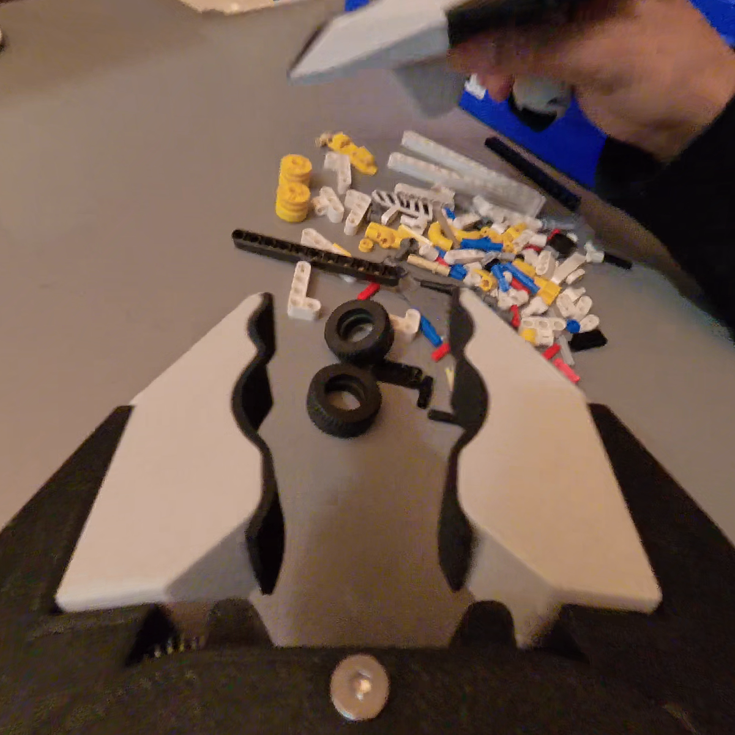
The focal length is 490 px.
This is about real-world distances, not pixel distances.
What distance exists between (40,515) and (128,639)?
2.7cm

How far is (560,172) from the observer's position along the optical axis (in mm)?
378

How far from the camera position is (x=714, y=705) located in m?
0.054

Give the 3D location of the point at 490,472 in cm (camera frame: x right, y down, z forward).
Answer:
(2.0, 1.7, 8.0)

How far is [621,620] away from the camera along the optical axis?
61mm

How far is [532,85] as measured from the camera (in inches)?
9.69

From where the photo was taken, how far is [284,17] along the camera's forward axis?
0.430 metres

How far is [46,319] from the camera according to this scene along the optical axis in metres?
0.205

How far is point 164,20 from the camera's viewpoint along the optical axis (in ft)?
1.236

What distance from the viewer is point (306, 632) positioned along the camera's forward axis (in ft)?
0.530

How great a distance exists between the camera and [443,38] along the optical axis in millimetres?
181

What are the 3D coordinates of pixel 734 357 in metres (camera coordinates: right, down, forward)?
(0.218, -0.007, 0.292)

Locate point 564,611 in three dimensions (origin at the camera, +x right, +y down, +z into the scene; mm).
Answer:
(25, 30, 63)

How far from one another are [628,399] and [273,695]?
0.248 metres
